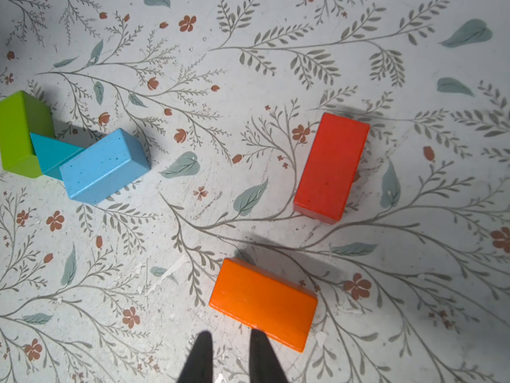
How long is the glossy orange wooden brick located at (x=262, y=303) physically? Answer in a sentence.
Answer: The physical length of the glossy orange wooden brick located at (x=262, y=303) comes to roughly 6.0cm.
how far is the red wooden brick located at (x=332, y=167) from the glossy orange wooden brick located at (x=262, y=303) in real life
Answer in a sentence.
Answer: The 3D distance between the glossy orange wooden brick located at (x=262, y=303) and the red wooden brick located at (x=332, y=167) comes to 8.8cm.
